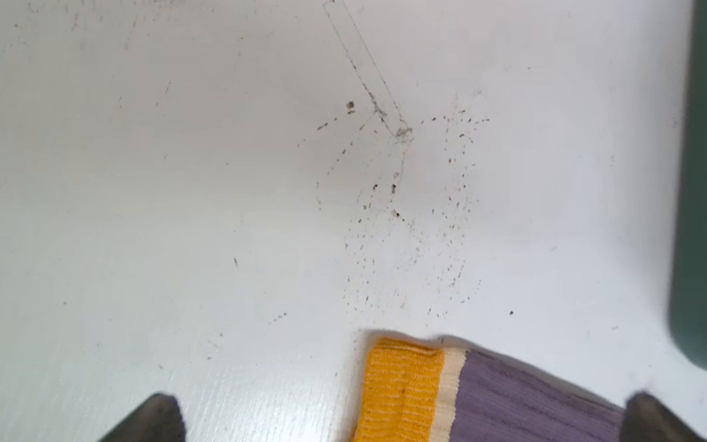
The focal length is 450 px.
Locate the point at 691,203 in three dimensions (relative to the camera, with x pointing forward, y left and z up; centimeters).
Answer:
(25.7, -21.1, 1.0)

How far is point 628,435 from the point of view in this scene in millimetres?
91

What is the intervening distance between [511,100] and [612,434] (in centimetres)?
19.0

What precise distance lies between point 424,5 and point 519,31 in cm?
6.3

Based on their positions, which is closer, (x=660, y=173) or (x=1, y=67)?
(x=1, y=67)

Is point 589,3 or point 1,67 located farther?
point 589,3

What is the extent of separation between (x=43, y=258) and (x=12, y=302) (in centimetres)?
2.2

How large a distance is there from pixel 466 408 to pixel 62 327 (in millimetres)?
205

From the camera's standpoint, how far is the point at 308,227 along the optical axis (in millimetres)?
248

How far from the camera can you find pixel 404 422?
242mm

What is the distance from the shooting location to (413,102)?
254 mm

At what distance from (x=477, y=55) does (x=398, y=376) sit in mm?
177

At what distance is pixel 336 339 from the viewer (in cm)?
24.8

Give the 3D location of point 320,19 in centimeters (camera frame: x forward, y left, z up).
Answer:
(25.0, 1.8, 10.9)

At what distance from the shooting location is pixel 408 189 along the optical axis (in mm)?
253

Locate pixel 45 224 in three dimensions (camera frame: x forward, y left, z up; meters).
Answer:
(0.237, 0.147, 0.000)

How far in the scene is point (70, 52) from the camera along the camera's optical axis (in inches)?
9.42

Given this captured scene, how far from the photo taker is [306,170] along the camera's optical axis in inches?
9.77

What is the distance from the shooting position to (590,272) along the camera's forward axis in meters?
0.262

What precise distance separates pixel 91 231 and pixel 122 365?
0.063 meters

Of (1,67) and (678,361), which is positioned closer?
(1,67)
